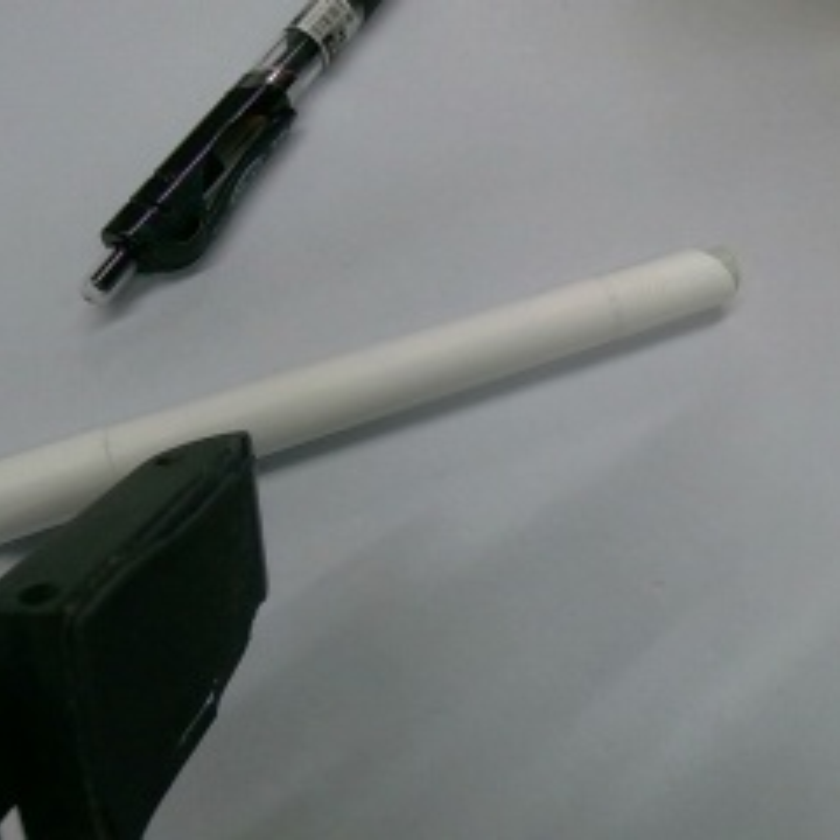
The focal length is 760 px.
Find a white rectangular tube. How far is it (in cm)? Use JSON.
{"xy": [1, 498], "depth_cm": 11.7}
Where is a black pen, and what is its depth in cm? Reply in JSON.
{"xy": [162, 225], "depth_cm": 14.5}
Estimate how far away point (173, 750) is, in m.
0.07
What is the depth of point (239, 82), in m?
0.16
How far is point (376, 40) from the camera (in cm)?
18.8
